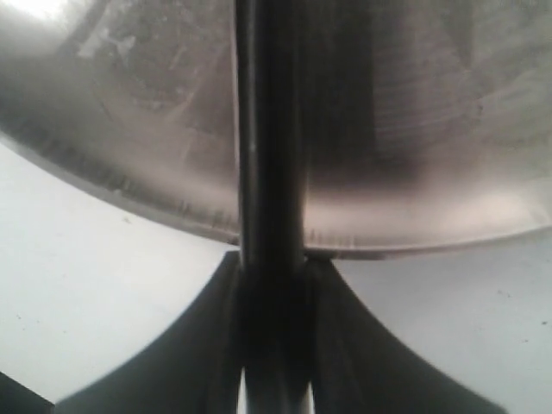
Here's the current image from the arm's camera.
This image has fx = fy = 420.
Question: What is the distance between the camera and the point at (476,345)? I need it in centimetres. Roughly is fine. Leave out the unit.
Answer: 13

